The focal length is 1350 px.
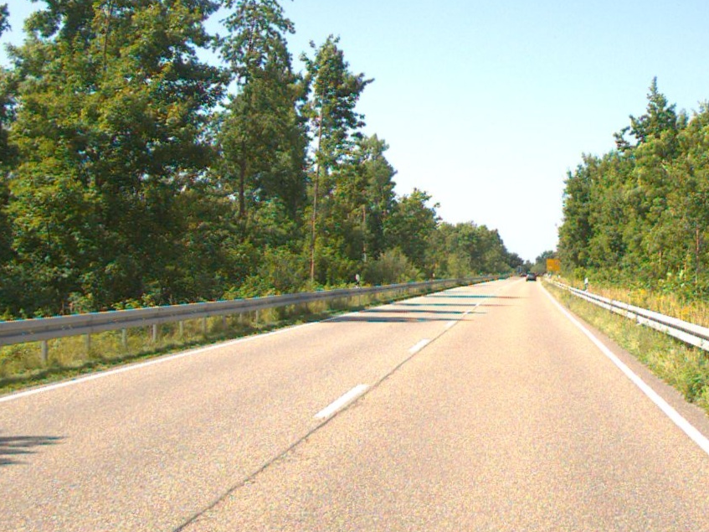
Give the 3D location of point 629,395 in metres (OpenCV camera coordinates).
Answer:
(3.46, 1.56, 16.84)

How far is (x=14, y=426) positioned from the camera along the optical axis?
44.8ft

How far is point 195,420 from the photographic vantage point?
46.1 ft

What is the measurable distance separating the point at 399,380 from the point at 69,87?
84.4 ft

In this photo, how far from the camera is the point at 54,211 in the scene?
44.3 m

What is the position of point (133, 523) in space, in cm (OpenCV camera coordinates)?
(-133, 149, 852)

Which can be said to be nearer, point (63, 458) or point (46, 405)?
point (63, 458)

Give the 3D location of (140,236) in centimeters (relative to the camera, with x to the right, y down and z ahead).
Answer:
(-635, -83, 4184)

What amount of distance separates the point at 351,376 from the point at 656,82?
51.9m

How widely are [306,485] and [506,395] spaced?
24.1ft

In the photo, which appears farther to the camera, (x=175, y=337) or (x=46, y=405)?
(x=175, y=337)

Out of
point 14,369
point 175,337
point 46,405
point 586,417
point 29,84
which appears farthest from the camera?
point 29,84

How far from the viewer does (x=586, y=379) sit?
750 inches

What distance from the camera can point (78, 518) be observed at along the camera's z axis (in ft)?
28.6

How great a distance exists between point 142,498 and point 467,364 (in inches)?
534

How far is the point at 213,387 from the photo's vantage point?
17902 mm

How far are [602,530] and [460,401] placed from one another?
7930 mm

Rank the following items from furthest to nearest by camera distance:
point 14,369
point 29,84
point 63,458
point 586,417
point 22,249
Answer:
point 29,84, point 22,249, point 14,369, point 586,417, point 63,458

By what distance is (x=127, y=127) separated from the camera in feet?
130

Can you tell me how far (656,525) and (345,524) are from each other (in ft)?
6.29

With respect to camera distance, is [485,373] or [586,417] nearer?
[586,417]

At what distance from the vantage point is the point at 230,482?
9989 millimetres

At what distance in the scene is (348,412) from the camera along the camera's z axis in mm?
14726
